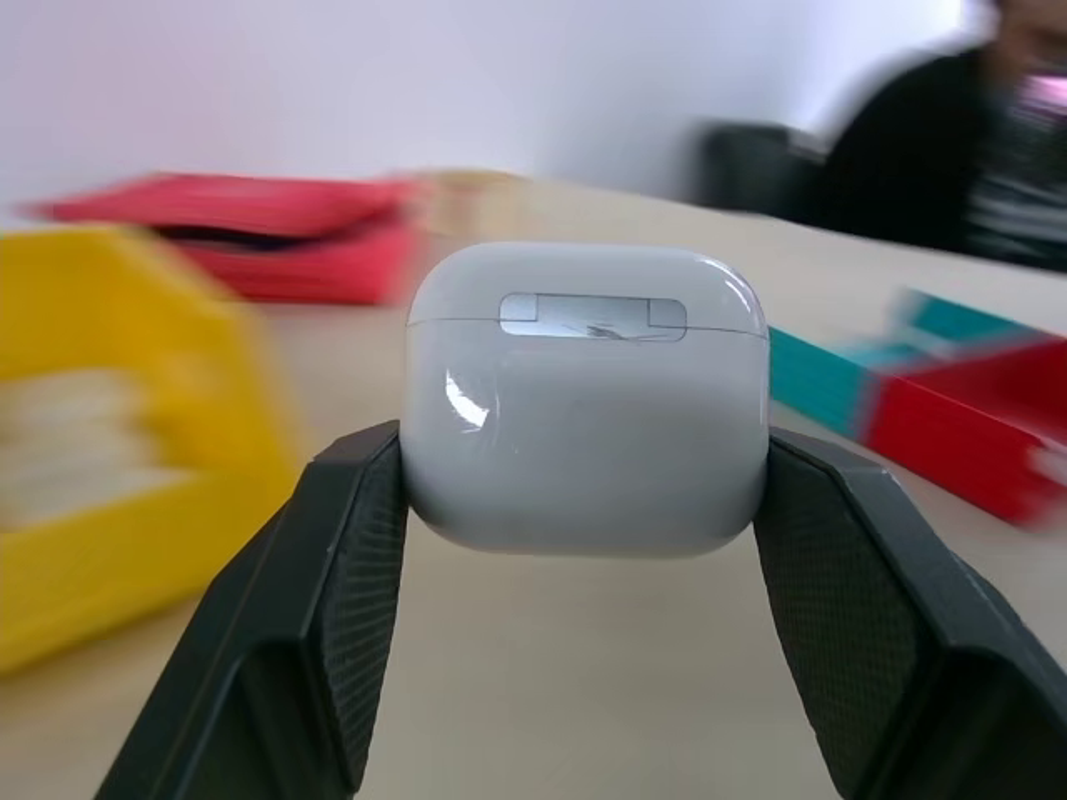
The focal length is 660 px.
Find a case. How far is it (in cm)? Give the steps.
Pixel: (587, 397)
Opposite edges: (403, 393), (770, 408)
Apparent size = sqrt((770 - 403)^2 + (408 - 393)^2) = 367 px
Physical size ≈ 5.1 cm
Distance from the camera = focal length * physical size / apparent size = 660 * 5.1 / 367 = 9.2 cm
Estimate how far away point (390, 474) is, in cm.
9.0
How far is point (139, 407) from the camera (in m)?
0.274
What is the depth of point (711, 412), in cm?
8.7
